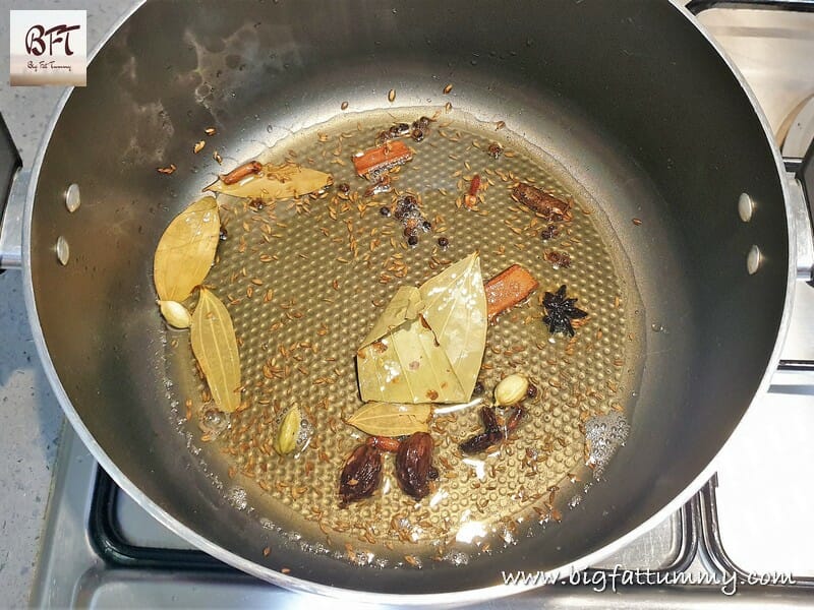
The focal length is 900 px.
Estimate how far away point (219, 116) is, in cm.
40.8
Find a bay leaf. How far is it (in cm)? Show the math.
Pixel: (427, 341)
Opposite edges: (380, 401), (479, 261)
Span in pixels = sqrt((479 - 380)^2 + (401 - 261)^2) = 171 px
Actual span ≈ 7.1 cm
Depth = focal length * actual span / span in pixels = 900 * 7.1 / 171 = 37.4 cm
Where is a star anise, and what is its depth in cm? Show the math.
Pixel: (561, 311)
Opposite edges: (555, 293), (571, 336)
Span in pixels = sqrt((571 - 555)^2 + (336 - 293)^2) = 46 px
Actual span ≈ 1.9 cm
Depth = focal length * actual span / span in pixels = 900 * 1.9 / 46 = 37.2 cm
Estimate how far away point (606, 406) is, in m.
0.374
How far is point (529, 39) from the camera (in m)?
0.397
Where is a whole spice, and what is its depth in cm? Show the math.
Pixel: (271, 181)
Opposite edges: (204, 189), (332, 179)
Span in pixels = sqrt((332 - 204)^2 + (189 - 179)^2) = 128 px
Actual span ≈ 5.8 cm
Depth = focal length * actual span / span in pixels = 900 * 5.8 / 128 = 40.8 cm
